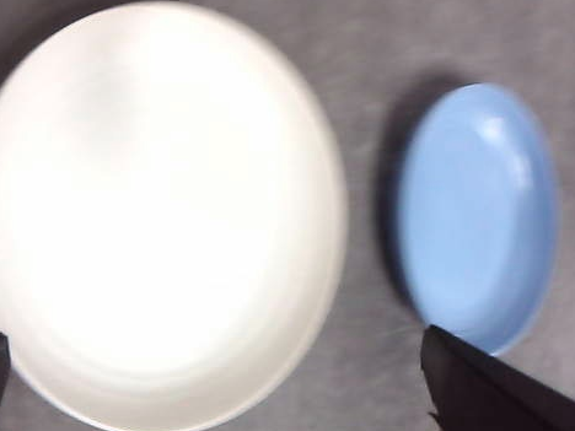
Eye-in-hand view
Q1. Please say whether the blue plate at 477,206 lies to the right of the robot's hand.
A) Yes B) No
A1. A

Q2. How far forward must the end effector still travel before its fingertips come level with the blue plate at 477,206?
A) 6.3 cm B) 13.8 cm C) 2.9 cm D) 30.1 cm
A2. D

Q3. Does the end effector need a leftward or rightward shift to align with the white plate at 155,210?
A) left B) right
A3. A

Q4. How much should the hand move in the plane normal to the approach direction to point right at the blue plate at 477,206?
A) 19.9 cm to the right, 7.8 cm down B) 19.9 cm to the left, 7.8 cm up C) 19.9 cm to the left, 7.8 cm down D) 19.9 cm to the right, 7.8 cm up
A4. A

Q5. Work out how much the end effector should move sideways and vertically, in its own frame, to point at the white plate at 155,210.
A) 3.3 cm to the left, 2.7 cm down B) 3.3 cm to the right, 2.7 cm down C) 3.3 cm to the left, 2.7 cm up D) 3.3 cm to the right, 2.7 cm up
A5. A

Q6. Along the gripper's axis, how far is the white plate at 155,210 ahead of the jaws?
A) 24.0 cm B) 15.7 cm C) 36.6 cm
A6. B

